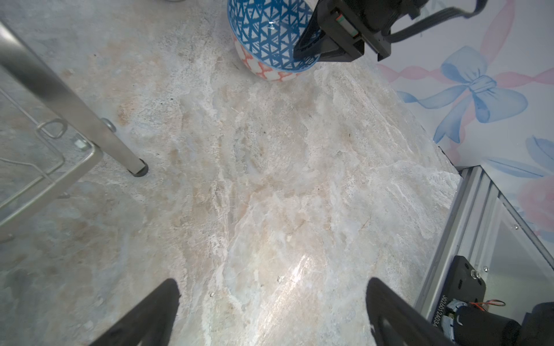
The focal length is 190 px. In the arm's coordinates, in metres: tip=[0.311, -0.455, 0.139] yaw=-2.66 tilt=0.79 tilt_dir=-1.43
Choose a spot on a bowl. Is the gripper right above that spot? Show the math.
Bowl: at (268, 23)
Spot straight below the gripper: (233, 260)
Gap right in the picture ≈ 0.030 m
Gap up in the picture ≈ 0.283 m
Picture right, in the arm's axes = (cos(yaw), sin(yaw)) = (cos(-2.66), sin(-2.66)) = (-0.886, -0.463)
Picture up, in the arm's axes = (-sin(yaw), cos(yaw)) = (0.463, -0.886)
Move = gap right * picture right + gap up * picture up = 0.030 * (-0.886, -0.463) + 0.283 * (0.463, -0.886) = (0.104, -0.265) m
New position = tip + move = (0.311, -0.455) + (0.104, -0.265) = (0.415, -0.720) m
Distance to move = sqrt(0.104^2 + (-0.265)^2) = 0.285 m
Lined up (within 0.02 m)? 0.285 >= 0.02, so no
